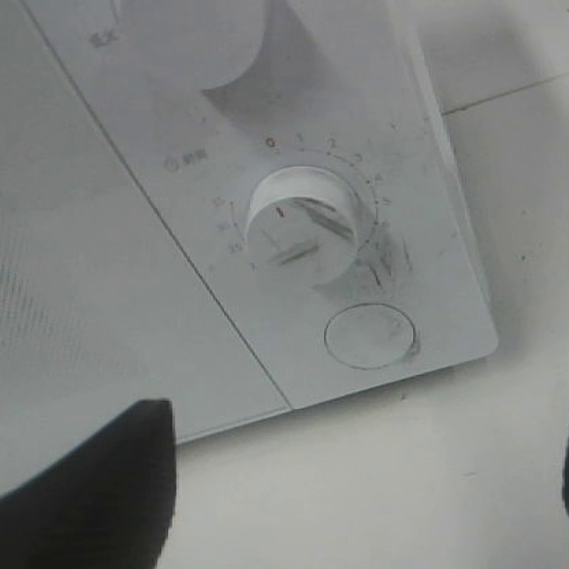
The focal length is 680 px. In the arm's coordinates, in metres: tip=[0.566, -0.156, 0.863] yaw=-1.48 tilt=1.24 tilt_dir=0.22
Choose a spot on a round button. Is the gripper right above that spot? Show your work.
Round button: at (369, 334)
Spot straight below the gripper: below the picture
Error right in the picture ≈ -0.028 m
Error up in the picture ≈ 0.114 m
Picture right, in the arm's axes = (cos(yaw), sin(yaw)) = (cos(-1.48), sin(-1.48)) = (0.091, -0.996)
Picture up, in the arm's axes = (-sin(yaw), cos(yaw)) = (0.996, 0.091)
Move = error right * picture right + error up * picture up = -0.028 * (0.091, -0.996) + 0.114 * (0.996, 0.091) = (0.111, 0.038) m
Target = tip + move = (0.566, -0.156) + (0.111, 0.038) = (0.677, -0.118) m
Length of the move = sqrt(0.111^2 + 0.038^2) = 0.117 m
Lined up (within 0.02 m)? 0.117 >= 0.02, so no
